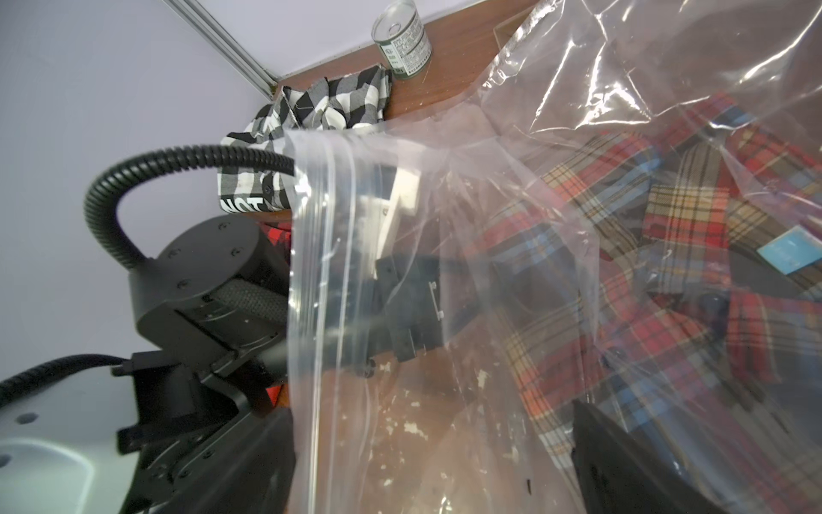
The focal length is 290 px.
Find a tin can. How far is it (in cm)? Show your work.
Location: (398, 31)
Edge pixels: (382, 52), (423, 27)
Apparent span = √((423 − 382)² + (52 − 27)²) = 48 px
True span ≈ 7.7 cm
Depth = focal length × true span / apparent span = 290 × 7.7 / 48 = 46.5 cm
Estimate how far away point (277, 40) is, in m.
0.64
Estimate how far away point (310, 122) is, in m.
0.58
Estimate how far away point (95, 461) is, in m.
0.14
